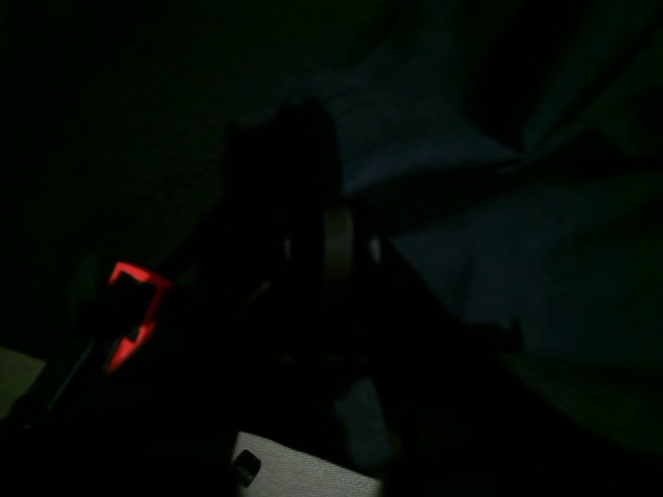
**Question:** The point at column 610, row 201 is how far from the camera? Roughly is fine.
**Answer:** 6 in

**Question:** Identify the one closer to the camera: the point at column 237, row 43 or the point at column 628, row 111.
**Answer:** The point at column 628, row 111

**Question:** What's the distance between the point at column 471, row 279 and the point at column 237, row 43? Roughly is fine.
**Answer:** 6 in

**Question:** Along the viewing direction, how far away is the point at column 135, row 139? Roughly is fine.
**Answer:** 8 in

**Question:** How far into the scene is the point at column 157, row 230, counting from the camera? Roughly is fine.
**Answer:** 8 in

